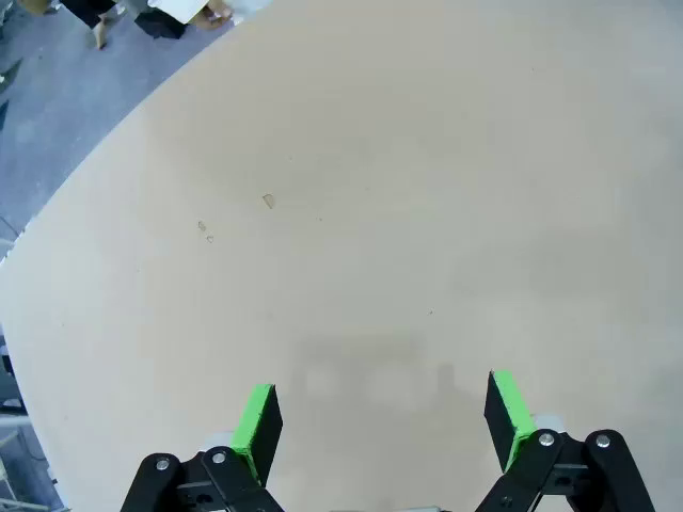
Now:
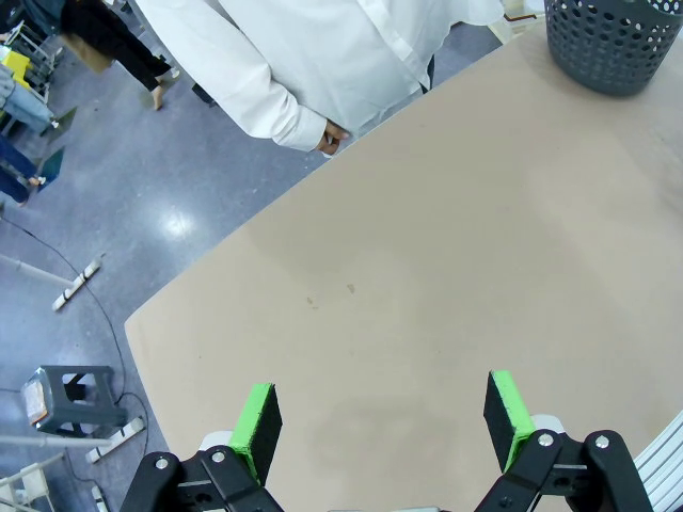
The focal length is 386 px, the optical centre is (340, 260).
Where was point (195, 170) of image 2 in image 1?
[136, 106]
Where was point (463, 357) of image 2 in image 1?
[479, 323]
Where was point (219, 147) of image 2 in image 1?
[162, 80]
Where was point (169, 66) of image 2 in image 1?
[114, 3]
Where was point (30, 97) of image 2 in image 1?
out of view
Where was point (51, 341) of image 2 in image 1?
out of view
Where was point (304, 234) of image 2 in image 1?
[204, 121]
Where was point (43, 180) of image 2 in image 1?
out of view
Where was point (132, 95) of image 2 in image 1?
[76, 38]
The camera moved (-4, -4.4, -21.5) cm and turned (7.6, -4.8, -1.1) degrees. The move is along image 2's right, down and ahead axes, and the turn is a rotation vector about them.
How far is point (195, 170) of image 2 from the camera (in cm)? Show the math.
Same point in image 1: (136, 106)
Lens distortion: too large to triangulate
Depth by eye ~ 183.4 cm
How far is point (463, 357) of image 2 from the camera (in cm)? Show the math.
Same point in image 1: (479, 323)
Lens distortion: too large to triangulate
Depth by eye ~ 43.3 cm
